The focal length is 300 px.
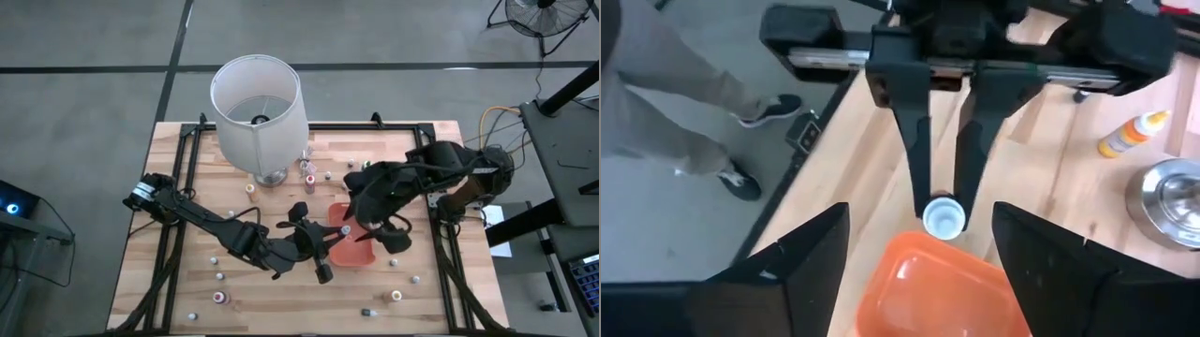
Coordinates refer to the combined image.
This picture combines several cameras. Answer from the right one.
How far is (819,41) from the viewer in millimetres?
144

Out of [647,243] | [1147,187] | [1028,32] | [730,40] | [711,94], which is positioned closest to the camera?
[1147,187]

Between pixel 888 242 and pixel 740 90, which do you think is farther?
pixel 740 90

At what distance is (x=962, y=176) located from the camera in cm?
14.6

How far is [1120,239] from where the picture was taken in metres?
0.44

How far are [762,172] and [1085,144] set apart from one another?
1.31m

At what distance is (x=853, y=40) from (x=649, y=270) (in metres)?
1.60

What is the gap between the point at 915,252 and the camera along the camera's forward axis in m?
0.44

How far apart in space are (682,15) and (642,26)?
1.27 metres

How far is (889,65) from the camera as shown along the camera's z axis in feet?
0.45

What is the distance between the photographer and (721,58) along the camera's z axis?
1.65 meters

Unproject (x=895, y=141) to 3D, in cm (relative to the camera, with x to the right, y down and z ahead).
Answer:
(-0.6, -4.2, 50.8)

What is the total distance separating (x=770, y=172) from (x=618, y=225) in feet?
2.30

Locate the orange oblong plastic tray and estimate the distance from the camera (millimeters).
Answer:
(938, 285), 429 millimeters

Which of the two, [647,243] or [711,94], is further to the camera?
[647,243]

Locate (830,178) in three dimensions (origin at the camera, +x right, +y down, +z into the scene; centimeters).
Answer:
(-11.1, 1.8, 49.2)

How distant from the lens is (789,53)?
15.4 centimetres

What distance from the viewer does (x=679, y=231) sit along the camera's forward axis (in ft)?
4.35
